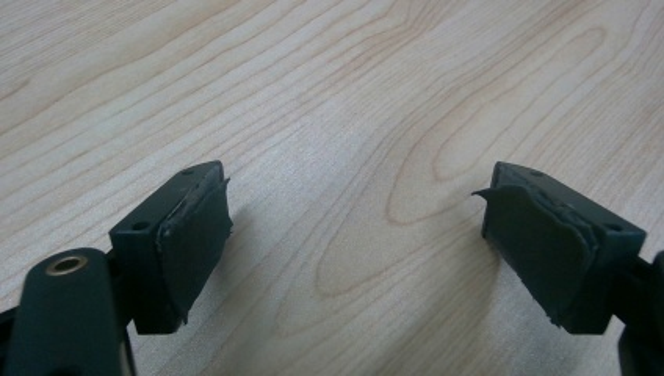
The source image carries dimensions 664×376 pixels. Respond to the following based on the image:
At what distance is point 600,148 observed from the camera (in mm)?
116

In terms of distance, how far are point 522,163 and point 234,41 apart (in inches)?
4.60

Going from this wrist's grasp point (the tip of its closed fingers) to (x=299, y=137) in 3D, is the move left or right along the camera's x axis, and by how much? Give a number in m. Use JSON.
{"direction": "left", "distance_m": 0.021}

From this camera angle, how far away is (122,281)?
6.1cm

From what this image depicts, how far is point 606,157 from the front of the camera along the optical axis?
11.4 centimetres

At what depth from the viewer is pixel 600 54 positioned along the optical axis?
13.4 cm

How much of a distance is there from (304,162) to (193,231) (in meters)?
0.049

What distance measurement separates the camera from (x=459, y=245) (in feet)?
0.332

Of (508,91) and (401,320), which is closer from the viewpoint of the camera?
(401,320)

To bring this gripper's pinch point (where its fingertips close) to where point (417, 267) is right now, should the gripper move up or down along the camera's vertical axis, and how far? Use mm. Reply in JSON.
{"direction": "down", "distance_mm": 21}

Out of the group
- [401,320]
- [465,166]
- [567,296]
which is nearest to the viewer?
[567,296]

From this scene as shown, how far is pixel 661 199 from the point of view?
0.354ft

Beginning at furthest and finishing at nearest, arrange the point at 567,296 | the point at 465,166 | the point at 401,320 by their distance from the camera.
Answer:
the point at 465,166, the point at 401,320, the point at 567,296

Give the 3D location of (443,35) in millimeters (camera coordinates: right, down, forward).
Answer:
(46, -62, 138)

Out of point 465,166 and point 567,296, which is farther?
point 465,166

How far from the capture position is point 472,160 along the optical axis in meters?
0.113

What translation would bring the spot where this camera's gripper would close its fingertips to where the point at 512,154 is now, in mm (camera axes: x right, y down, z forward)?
(51, -13, 3)

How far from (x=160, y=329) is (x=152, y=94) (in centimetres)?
9.2

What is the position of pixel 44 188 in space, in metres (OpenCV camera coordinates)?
(-0.092, 0.000, 0.108)

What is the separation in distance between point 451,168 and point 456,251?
0.028m

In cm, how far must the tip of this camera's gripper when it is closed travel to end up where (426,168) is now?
2.3

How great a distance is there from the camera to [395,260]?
99 millimetres

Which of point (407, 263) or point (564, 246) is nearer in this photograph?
point (564, 246)

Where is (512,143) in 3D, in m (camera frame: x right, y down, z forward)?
(0.062, -0.015, 0.116)

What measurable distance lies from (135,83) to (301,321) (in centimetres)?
10.5

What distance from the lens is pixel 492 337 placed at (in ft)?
0.297

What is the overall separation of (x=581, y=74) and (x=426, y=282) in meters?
0.104
